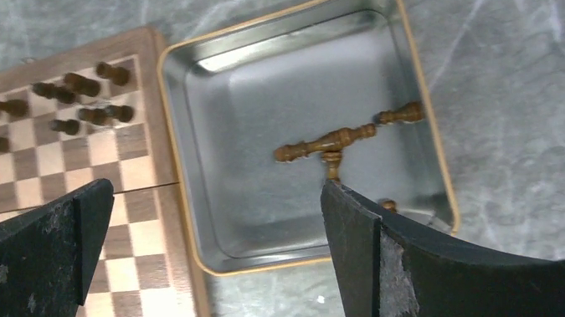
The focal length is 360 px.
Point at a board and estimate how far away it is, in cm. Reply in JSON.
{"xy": [146, 309], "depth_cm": 32.0}
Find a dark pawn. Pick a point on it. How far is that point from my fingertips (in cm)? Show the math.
Where the fingertips would meet: at (215, 190), depth ≈ 14.9 cm
Dark pawn: at (64, 125), depth ≈ 33.1 cm
Forward = object depth - fingertip depth = 33.1 - 14.9 = 18.2 cm
Right of the fingertips ≈ -14.5 cm
Down from the fingertips ≈ -3.6 cm
Total distance = sqrt(forward^2 + right^2 + down^2) = sqrt(18.2^2 + (-14.5)^2 + (-3.6)^2) = 23.5 cm
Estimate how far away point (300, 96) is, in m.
0.309
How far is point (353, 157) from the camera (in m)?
0.296
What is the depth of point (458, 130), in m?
0.277
